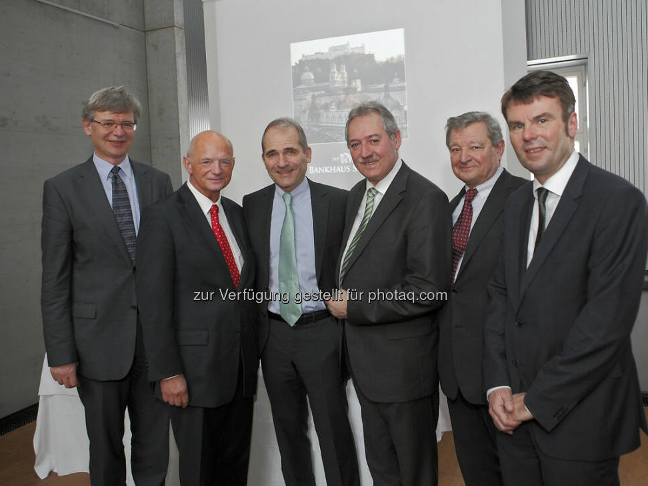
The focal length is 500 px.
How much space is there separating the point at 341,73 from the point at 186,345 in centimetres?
277

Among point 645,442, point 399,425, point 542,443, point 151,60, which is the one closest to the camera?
point 542,443

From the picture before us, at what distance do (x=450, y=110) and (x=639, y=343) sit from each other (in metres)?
2.59

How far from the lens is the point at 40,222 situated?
180 inches

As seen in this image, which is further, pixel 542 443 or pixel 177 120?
pixel 177 120

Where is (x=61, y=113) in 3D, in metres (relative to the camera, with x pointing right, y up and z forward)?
(-2.47, 1.22, 4.73)

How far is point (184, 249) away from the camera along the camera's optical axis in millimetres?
2152

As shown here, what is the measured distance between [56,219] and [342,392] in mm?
1531

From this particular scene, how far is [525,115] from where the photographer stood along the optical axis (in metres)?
1.61

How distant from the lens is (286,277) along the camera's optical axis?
2315 millimetres

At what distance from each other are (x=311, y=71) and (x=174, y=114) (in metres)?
2.36

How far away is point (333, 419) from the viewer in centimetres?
229

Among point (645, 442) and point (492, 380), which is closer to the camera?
point (492, 380)

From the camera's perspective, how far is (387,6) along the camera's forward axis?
3900 millimetres

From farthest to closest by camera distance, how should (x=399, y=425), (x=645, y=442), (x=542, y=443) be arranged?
1. (x=645, y=442)
2. (x=399, y=425)
3. (x=542, y=443)

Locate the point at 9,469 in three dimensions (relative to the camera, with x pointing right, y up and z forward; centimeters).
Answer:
(-215, -155, 344)

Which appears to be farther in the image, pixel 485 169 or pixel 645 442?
pixel 645 442

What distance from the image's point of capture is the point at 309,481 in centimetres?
242

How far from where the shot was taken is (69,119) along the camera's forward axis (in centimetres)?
481

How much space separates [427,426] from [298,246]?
3.19ft

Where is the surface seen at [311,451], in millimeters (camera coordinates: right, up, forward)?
(-64, -1030, 2477)

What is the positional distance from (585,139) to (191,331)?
3.91m

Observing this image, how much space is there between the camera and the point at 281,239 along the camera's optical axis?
2353 millimetres
